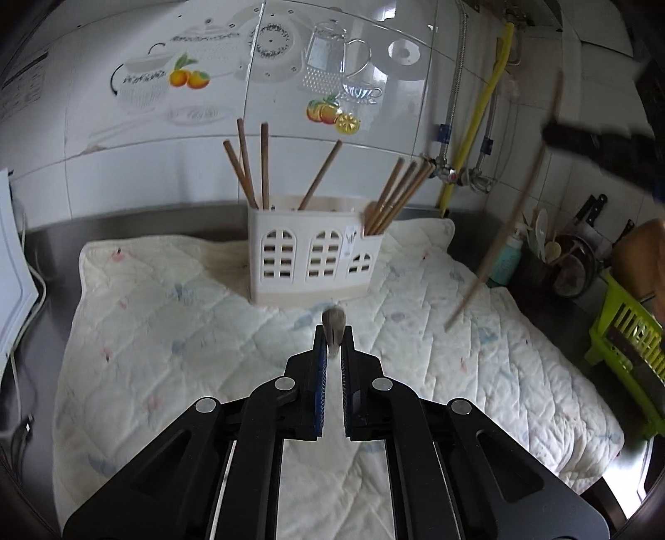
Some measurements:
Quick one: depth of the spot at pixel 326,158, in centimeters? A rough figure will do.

About 41 centimeters.

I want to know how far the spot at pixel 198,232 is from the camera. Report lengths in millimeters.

The camera is 364 millimeters from the spot at pixel 198,232.

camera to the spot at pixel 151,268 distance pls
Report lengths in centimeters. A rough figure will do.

Roughly 34 centimeters from the viewpoint.

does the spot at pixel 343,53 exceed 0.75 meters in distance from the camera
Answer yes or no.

no

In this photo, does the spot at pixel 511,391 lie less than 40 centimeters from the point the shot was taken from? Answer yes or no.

yes

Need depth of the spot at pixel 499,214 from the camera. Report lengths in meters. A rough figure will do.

The depth is 0.60 meters.

